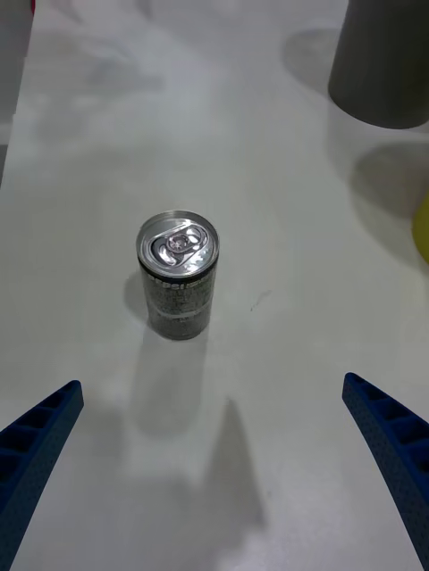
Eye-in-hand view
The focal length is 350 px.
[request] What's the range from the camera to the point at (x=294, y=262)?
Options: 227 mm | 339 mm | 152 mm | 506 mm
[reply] 339 mm
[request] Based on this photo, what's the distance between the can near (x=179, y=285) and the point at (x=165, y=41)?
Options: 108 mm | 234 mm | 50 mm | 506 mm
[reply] 506 mm
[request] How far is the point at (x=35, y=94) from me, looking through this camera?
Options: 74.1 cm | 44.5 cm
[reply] 44.5 cm
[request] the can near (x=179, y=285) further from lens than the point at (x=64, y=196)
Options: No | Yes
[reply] No
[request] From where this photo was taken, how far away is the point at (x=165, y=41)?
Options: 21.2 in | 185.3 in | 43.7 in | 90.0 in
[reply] 21.2 in
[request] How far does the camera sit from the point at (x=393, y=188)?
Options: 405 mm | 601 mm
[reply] 405 mm
